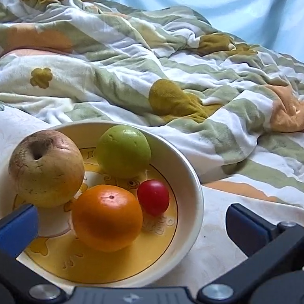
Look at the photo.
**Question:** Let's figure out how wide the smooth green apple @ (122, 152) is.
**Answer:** About 5.3 cm

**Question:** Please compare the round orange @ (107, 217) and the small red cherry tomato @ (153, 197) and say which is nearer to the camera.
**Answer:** The round orange

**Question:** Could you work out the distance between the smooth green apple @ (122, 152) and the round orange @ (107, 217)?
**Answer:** About 7.8 cm

